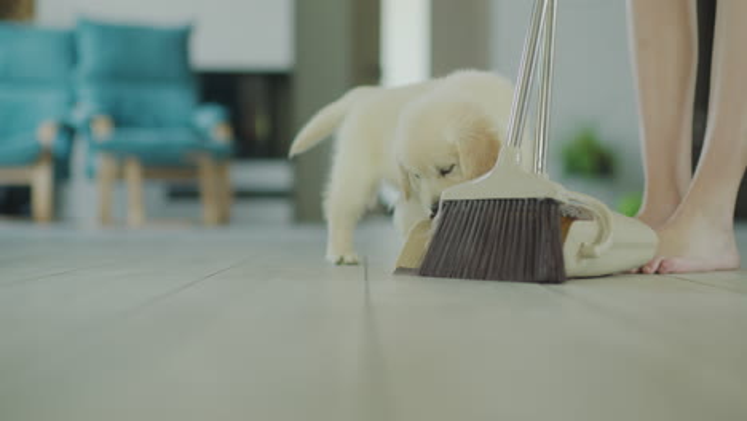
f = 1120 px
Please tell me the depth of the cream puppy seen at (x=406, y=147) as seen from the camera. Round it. ~1.82 meters
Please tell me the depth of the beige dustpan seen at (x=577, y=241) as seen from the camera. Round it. ~1.69 meters
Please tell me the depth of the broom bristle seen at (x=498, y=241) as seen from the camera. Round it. ~1.65 meters
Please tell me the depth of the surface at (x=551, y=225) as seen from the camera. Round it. ~1.60 meters
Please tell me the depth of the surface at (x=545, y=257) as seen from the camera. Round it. ~1.61 meters
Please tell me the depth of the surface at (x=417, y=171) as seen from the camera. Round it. ~1.84 meters
